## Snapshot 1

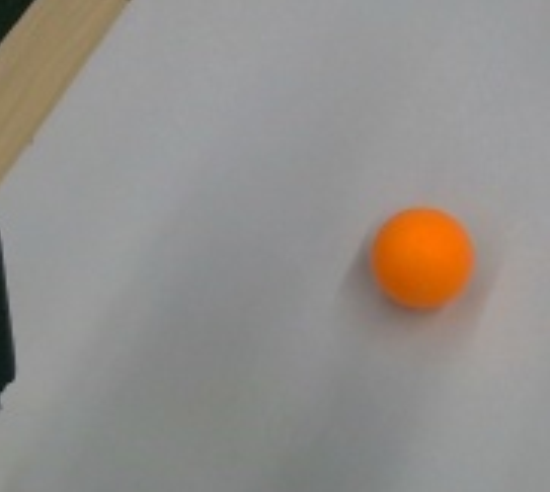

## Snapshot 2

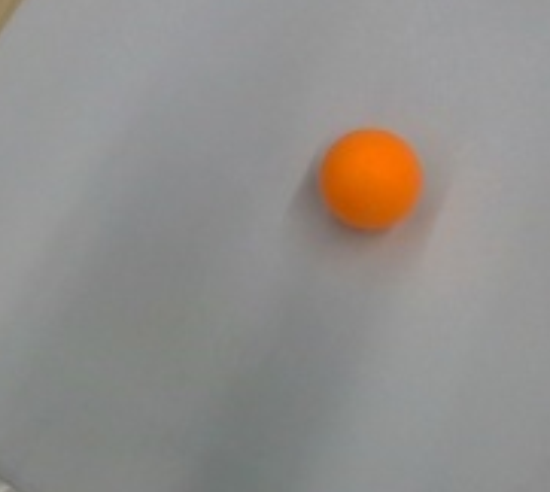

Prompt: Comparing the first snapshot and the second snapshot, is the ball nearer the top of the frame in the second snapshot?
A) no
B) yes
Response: B

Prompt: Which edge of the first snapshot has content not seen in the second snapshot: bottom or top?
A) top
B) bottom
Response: A

